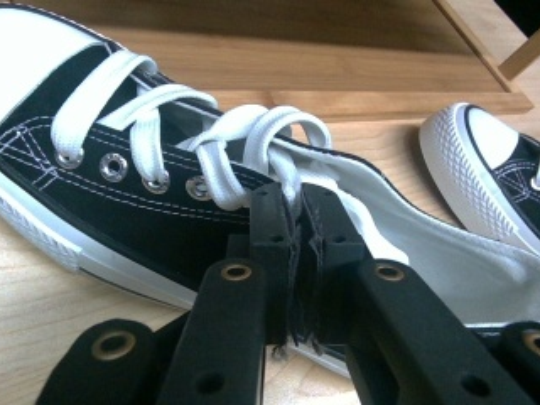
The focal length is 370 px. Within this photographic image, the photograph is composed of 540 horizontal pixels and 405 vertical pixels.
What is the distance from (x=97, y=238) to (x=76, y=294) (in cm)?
5.3

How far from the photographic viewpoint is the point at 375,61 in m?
0.315

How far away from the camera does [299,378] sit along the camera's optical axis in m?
0.160

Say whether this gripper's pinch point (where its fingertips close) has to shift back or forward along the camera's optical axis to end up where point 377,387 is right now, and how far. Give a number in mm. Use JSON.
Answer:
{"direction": "back", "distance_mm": 45}

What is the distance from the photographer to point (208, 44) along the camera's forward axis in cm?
24.4

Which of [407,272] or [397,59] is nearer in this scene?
[407,272]

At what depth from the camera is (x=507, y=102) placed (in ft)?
1.201

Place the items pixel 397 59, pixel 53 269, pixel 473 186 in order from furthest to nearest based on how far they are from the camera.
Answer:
pixel 397 59
pixel 473 186
pixel 53 269

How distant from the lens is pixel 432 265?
0.484ft

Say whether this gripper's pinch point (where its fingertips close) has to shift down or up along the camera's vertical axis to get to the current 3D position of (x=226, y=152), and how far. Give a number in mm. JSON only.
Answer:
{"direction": "up", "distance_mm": 22}

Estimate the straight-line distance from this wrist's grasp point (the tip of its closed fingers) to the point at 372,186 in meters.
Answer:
0.034

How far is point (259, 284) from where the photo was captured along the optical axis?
0.225ft

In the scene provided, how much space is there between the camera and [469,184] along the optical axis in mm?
233

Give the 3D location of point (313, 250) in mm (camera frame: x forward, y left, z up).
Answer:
(83, -10, -11)

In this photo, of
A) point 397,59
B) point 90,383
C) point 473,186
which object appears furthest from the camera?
point 397,59

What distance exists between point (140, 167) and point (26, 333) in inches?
3.27

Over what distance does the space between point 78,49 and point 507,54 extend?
50.2 centimetres

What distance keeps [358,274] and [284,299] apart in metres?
0.016

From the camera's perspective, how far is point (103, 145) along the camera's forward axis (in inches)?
4.03

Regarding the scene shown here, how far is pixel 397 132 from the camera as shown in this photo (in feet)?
0.931

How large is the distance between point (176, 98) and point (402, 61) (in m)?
0.282

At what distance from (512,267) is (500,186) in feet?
0.372

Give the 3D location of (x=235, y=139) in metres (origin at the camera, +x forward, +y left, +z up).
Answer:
(0.106, 0.010, 0.018)

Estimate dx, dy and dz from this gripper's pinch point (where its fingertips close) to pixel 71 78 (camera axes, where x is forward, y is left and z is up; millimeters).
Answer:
(1, 69, 48)

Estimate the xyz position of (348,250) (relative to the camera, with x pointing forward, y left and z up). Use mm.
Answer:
(79, -17, -10)

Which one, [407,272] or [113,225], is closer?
[407,272]

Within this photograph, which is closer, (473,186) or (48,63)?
(48,63)
